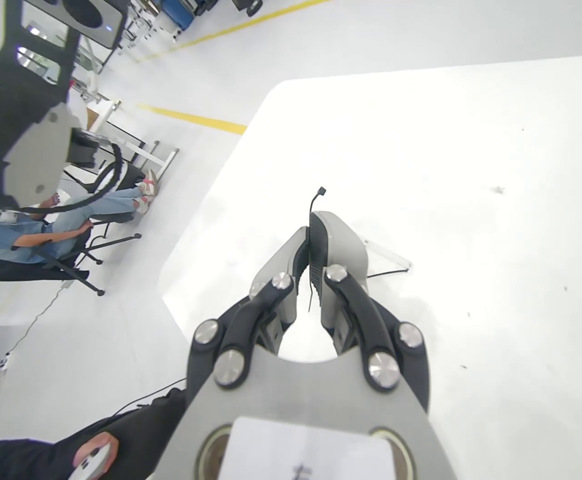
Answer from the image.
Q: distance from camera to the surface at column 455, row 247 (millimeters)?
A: Estimated at 226 millimeters.
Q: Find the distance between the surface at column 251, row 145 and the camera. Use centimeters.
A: Around 48.3 centimeters.
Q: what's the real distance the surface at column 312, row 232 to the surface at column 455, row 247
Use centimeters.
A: Just about 19.9 centimeters.
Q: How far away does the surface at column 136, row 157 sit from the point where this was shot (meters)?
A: 2.683 meters, roughly.
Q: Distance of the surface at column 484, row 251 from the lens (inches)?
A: It's roughly 8.4 inches from the lens.
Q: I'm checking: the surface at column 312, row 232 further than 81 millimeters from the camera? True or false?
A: true
